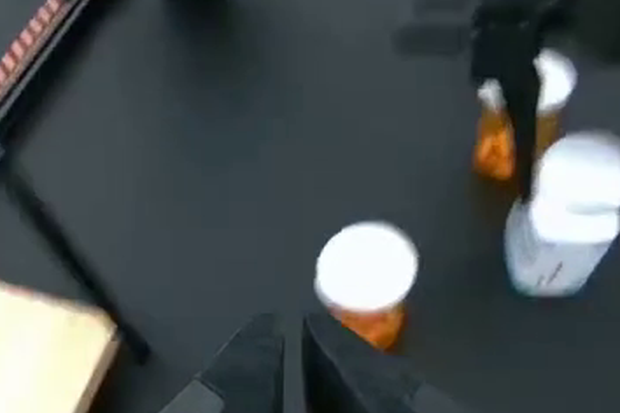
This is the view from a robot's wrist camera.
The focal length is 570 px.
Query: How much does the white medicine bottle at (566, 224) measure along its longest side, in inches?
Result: Around 3.7 inches long.
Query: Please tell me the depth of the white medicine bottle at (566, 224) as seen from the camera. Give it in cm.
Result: The white medicine bottle at (566, 224) sits about 27.0 centimetres away.
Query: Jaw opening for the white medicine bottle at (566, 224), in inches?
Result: Around 1.6 inches across.
